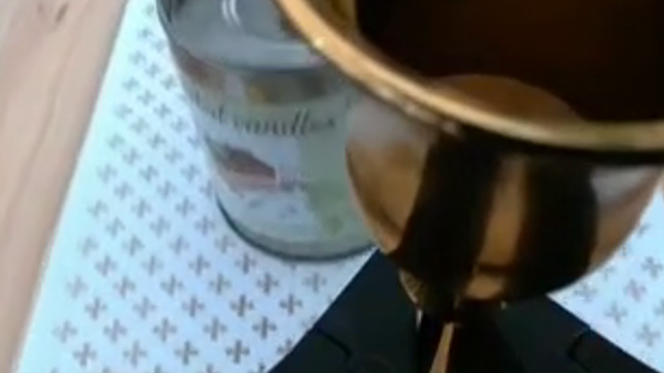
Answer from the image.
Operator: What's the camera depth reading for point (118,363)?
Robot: I'd estimate 0.223m.
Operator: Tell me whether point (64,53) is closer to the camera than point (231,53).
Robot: No
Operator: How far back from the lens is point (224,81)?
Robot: That's 0.181m.
